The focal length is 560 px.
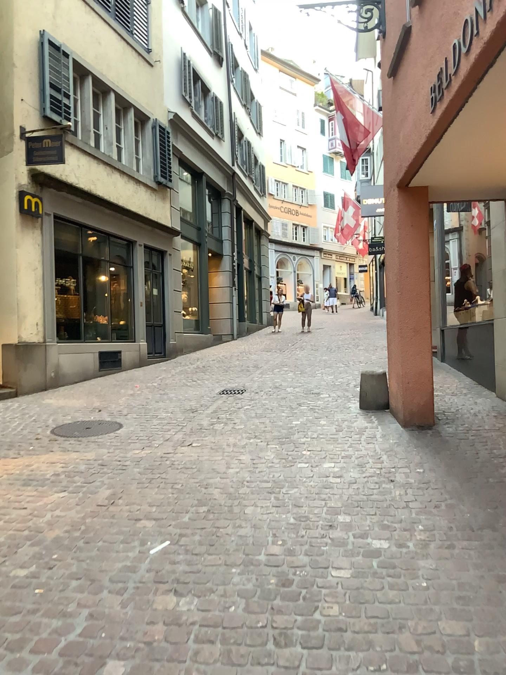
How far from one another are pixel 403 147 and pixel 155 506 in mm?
3335

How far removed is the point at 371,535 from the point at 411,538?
0.20 m

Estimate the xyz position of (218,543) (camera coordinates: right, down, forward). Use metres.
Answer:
(-0.18, 1.12, 2.97)

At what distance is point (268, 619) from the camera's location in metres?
2.25

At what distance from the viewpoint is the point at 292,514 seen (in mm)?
3293

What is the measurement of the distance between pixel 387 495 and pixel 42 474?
8.64 ft

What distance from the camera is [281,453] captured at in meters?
4.58

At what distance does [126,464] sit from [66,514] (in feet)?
3.39

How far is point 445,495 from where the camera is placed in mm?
3445

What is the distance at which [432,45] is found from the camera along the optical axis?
141 inches

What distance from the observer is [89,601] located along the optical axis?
2463 mm

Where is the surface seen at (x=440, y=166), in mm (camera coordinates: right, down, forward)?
(1512, -1317, 4512)

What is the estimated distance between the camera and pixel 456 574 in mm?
2514

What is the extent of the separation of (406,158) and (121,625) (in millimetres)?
3830

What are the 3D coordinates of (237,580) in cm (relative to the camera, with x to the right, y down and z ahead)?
(-7, 114, 257)

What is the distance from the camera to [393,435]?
4891 mm

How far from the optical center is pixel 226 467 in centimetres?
431
